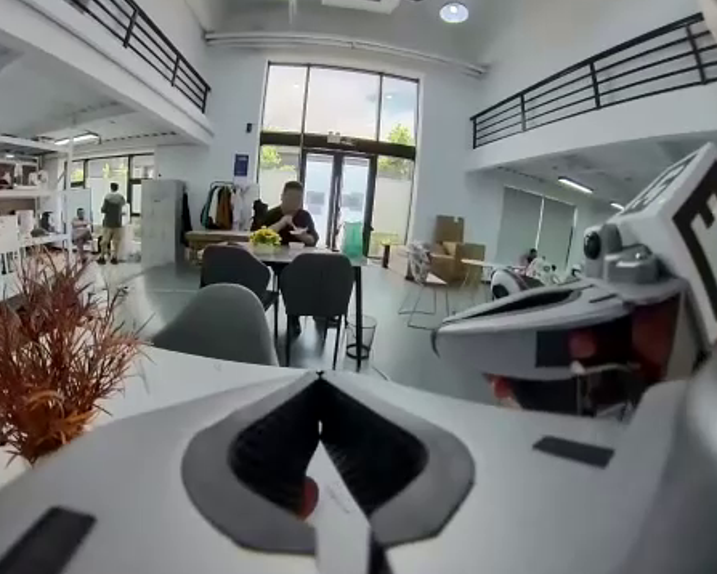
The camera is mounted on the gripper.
range to pixel (268, 130):
14 feet
pixel (236, 135) depth from viewpoint:
13 feet
pixel (326, 340) farther than pixel (355, 255) by:
1 foot
the white table at (178, 379) camera distance:
1 foot
measured depth of pixel (350, 37):
11 feet
distance from camera to pixel (475, 111):
15 feet
pixel (453, 281) camera range:
16 feet
